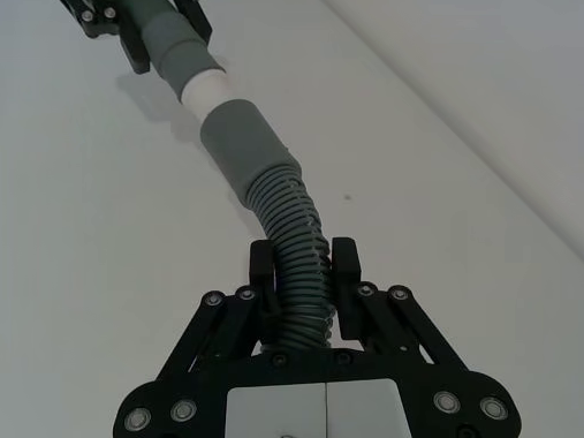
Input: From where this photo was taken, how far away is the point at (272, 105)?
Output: The depth is 36.7 cm.
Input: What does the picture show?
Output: A black robot gripper holds a grey ribbed hose whose cuff meets a white and grey tubular piece held by another black gripper, against a plain pale surface.
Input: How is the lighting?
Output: The lighting is dim and fairly even, with only soft shadows.
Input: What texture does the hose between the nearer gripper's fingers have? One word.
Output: Ribbed
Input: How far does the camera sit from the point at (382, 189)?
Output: Roughly 33.2 cm from the viewpoint.
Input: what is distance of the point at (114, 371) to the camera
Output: Its depth is about 22.5 cm.
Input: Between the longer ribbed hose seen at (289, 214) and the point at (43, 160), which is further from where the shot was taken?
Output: the point at (43, 160)
